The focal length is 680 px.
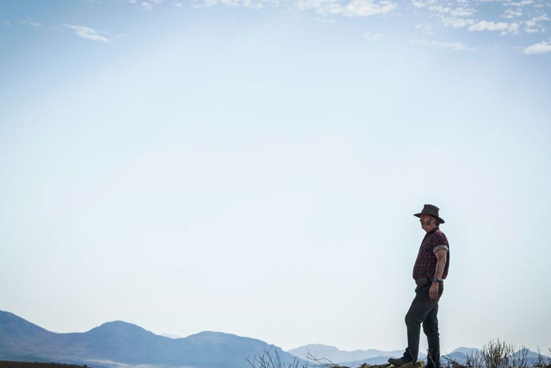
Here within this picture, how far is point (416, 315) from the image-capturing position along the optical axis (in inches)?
442

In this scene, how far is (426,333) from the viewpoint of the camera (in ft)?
37.8

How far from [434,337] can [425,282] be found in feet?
3.29

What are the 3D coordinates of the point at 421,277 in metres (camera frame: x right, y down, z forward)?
(2.48, 1.58, 11.43)

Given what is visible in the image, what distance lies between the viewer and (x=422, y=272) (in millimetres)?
11437

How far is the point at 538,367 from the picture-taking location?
10233 millimetres

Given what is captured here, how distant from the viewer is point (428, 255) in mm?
11410

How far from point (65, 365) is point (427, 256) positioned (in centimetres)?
3584

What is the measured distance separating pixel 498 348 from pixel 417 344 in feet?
4.97

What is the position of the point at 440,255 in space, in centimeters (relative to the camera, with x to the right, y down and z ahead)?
(273, 118, 1113)

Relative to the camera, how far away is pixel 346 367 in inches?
480

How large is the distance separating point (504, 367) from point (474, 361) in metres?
0.92

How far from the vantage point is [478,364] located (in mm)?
11486

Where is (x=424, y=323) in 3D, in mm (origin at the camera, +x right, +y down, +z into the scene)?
(2547, 2394, 11557)

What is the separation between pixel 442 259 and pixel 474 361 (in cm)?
207

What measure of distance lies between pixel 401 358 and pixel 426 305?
1.12 metres

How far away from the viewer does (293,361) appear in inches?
478

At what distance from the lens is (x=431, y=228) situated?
38.1ft
